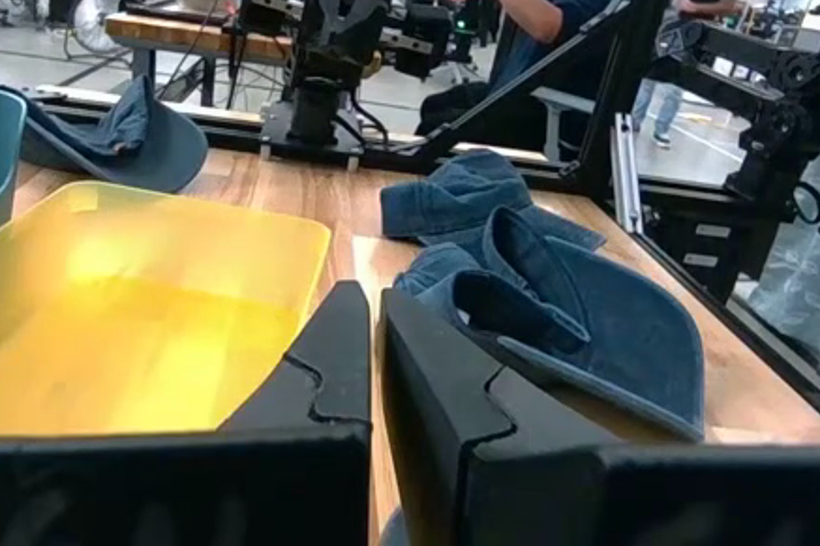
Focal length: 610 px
[request] How far left or right of the fingertips is the yellow bin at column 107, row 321?
[reply] left: 16.1 cm
[request] Robot self-check: advance 14 cm in gripper direction; still short of the yellow bin?
[reply] yes
[request] In the camera's picture, would you move the gripper up or down to point at the yellow bin?
[reply] down
